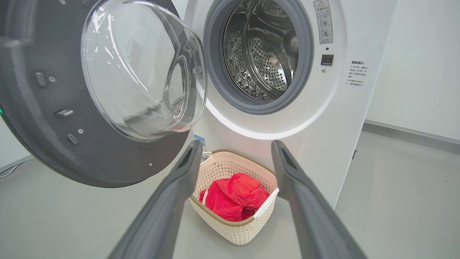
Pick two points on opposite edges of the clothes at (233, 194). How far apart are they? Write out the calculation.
Real span ≈ 12.7 cm
Edge pixels: (217, 214), (249, 176)
Span in pixels = √((249 - 217)² + (214 - 176)²) = 50 px
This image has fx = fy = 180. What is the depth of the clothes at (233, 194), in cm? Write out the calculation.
Distance from the camera = focal length · real span / span in pixels = 180 · 12.7 / 50 = 45.7 cm
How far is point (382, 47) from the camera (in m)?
0.25
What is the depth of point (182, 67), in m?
0.32
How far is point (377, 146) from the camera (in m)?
0.68
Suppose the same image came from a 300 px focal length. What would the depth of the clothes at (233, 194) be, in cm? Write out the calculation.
Distance from the camera = focal length · real span / span in pixels = 300 · 12.7 / 50 = 76.2 cm
